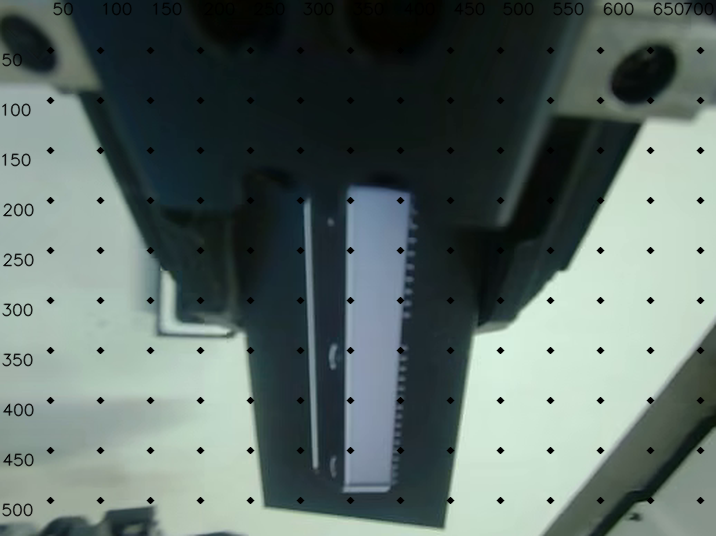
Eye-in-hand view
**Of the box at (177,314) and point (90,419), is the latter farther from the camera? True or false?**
True

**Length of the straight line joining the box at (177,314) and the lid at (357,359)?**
Approx. 187 millimeters

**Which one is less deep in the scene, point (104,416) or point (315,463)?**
Point (315,463)

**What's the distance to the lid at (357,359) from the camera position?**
Approx. 98 millimeters

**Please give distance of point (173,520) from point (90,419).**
Approx. 141 millimeters

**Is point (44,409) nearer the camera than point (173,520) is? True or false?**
True

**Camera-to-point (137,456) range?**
Approx. 316 millimeters

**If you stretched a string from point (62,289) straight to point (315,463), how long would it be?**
Approx. 217 millimeters

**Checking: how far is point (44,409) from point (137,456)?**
Approx. 77 millimeters

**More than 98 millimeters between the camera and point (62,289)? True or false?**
True

